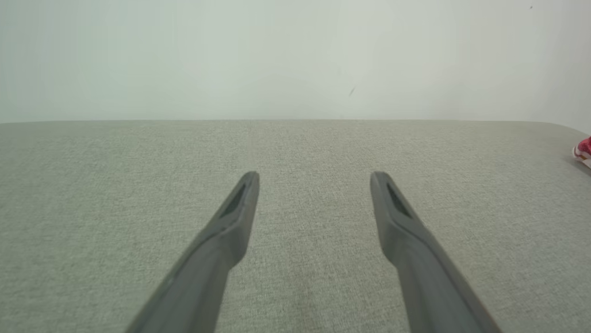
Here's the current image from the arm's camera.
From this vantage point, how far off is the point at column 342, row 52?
roughly 471 millimeters
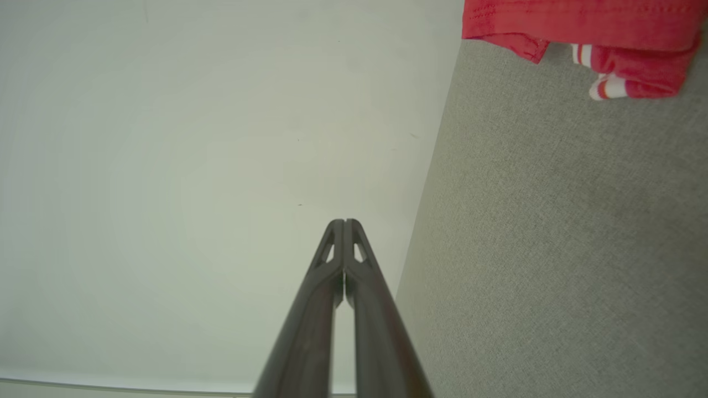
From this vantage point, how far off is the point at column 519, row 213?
roughly 205 millimeters
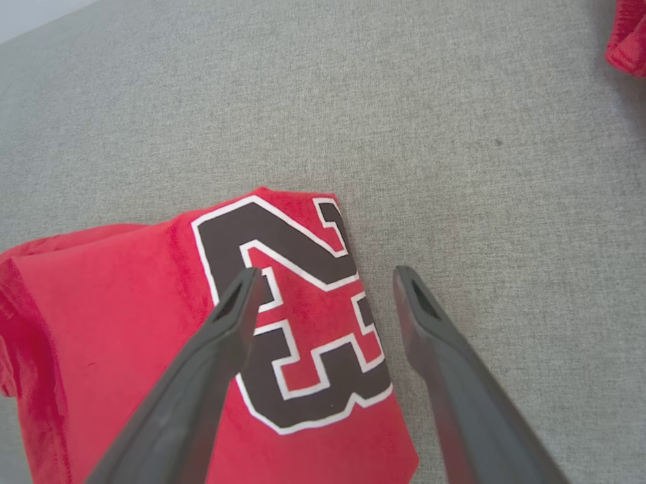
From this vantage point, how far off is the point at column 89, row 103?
roughly 259 millimeters
